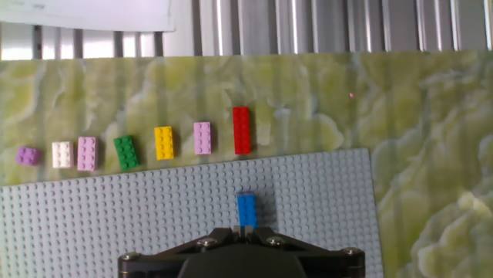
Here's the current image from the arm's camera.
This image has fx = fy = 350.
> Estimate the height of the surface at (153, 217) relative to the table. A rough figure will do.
~0.00 m
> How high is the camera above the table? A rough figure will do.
~0.35 m
